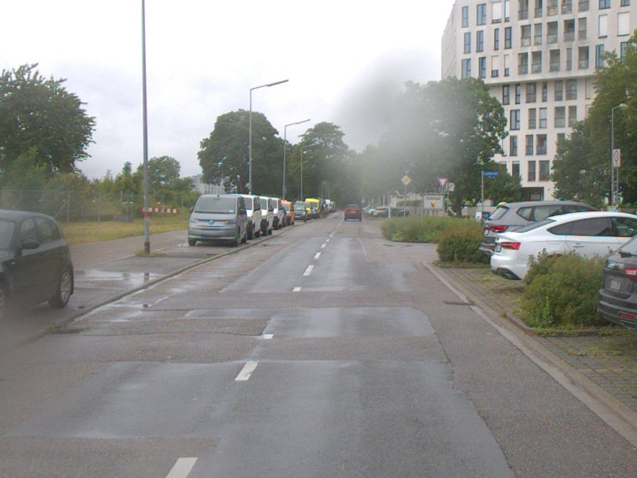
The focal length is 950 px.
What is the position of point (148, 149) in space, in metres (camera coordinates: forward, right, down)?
(28.62, -5.06, -2.55)

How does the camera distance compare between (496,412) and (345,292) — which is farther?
(345,292)

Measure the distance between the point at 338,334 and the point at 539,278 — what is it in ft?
9.86

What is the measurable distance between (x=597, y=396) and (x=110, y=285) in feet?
39.1

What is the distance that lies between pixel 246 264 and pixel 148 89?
730cm

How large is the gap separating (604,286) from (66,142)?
243ft

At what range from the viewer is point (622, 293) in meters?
10.2

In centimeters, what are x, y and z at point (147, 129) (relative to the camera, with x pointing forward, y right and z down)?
(2864, -508, -313)

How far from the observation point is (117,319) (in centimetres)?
1317

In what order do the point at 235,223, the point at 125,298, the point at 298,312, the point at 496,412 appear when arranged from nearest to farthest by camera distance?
the point at 496,412, the point at 298,312, the point at 125,298, the point at 235,223

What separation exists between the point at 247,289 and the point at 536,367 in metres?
8.92

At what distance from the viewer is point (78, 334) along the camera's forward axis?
11784 mm

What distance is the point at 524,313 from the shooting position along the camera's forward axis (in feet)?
42.6

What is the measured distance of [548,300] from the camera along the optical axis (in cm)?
1220

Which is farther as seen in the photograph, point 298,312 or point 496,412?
point 298,312

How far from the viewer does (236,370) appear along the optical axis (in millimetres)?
9033

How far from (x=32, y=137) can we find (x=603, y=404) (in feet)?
254

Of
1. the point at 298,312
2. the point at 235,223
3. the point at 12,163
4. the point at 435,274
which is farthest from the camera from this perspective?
the point at 12,163

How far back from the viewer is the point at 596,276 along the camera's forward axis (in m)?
12.1

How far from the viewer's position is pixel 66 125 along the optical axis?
8003 cm

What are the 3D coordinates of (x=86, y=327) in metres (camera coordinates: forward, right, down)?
(12.48, -2.98, 1.07)

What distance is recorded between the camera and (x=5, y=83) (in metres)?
78.1
